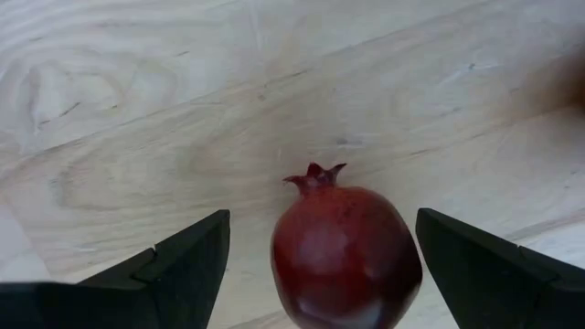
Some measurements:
How far is the point at <489, 69> from where the picture was taken?

approx. 113 millimeters

I need the actual distance from the point at <186, 124> to the point at <489, 69>, not the on-screen one.

approx. 118 millimeters

The point at <283, 35> is how far from the camera?

approx. 106 millimeters

the depth at the point at <471, 17>?

approx. 108 millimeters

How far is the point at <186, 124> from me, looking through this camera?

approx. 112 millimeters

